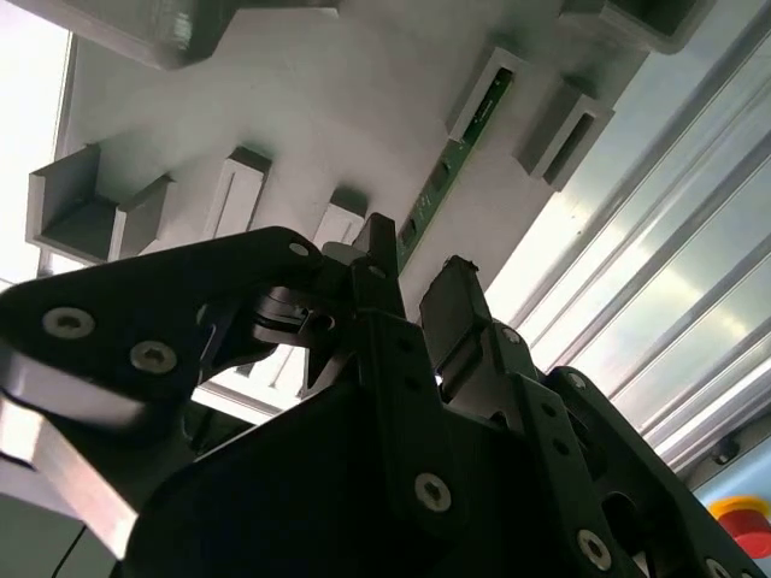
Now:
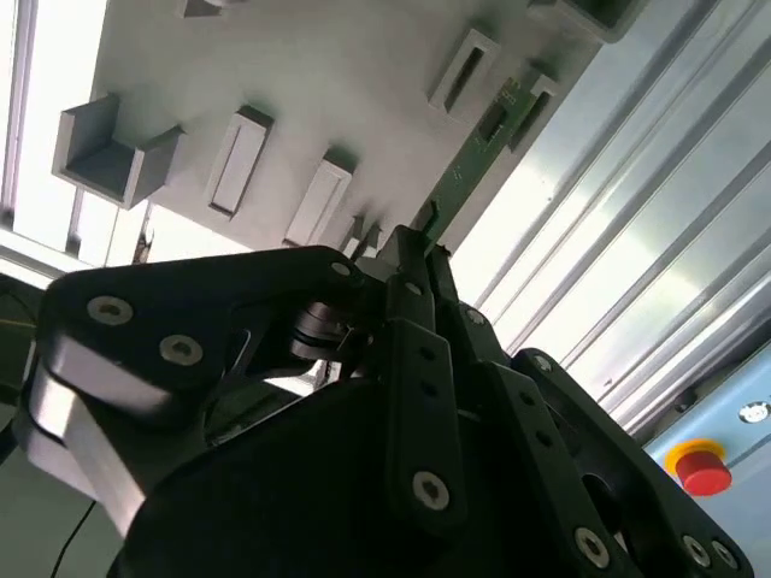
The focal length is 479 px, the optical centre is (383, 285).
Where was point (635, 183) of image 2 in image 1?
[679, 217]
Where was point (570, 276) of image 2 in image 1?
[601, 317]
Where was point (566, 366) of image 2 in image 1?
hidden
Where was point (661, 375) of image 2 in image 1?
[699, 421]
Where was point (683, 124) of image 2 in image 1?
[739, 151]
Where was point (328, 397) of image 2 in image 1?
on the gripper
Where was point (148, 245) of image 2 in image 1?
hidden
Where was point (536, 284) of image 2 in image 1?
[563, 326]
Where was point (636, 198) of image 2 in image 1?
[679, 233]
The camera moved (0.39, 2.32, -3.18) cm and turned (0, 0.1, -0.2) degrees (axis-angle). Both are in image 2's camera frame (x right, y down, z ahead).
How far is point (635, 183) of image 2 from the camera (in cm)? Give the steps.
Same point in image 1: (679, 217)
Lens distortion: small
Corrected for the turn = (679, 217) rotated by (0, -0.1, 0.2) degrees = (678, 218)
Disparity in x = 678 − 635 = 43 px
Pixels from centre = 678 − 383 = 295 px
Depth = (focal length × move right − pixels from centre × move ahead) / disparity = (479 × 0.39 − 295 × (-3.18)) / 43 = (186.81 − (-938.1)) / 43 = 1124.91 / 43 = 26.2 cm
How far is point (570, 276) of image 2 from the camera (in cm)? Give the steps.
Same point in image 1: (601, 317)
Lens distortion: small
Corrected for the turn = (601, 317) rotated by (0, -0.1, 0.2) degrees = (600, 318)
Disparity in y = 318 − 276 = 42 px
Pixels from centre = 318 − 285 = 33 px
Depth = (focal length × move down − pixels from centre × move ahead) / disparity = (479 × 2.32 − 33 × (-3.18)) / 42 = (1111.28 − (-104.94)) / 42 = 1216.22 / 42 = 29.0 cm
